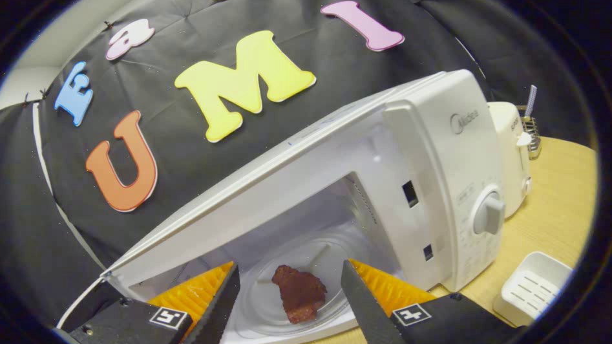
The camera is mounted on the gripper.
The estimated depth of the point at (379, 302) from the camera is 8.4 centimeters.
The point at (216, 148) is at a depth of 51.7 centimeters.
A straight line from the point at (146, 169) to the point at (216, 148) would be 23.5 centimeters long.
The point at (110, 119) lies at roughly 43.7 centimeters from the camera.
